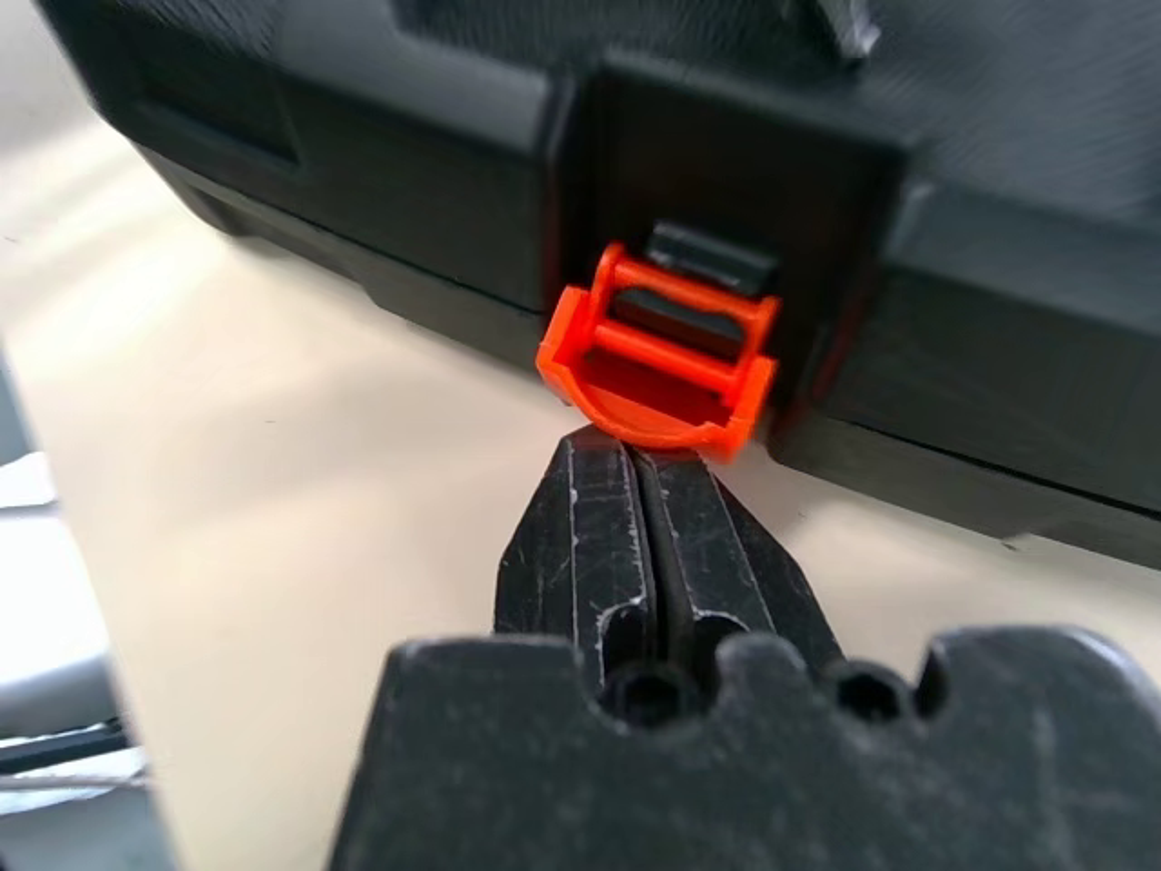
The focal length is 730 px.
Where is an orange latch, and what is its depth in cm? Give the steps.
Position in the image: (661, 356)
Endpoints: (552, 318), (770, 393)
Size in the image = √((770 - 552)² + (393 - 318)²) = 231 px
Actual size ≈ 3.0 cm
Distance from the camera = focal length × actual size / size in the image = 730 × 3.0 / 231 = 9.5 cm
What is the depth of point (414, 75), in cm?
8.7
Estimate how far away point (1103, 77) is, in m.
0.081
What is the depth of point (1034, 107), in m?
0.079
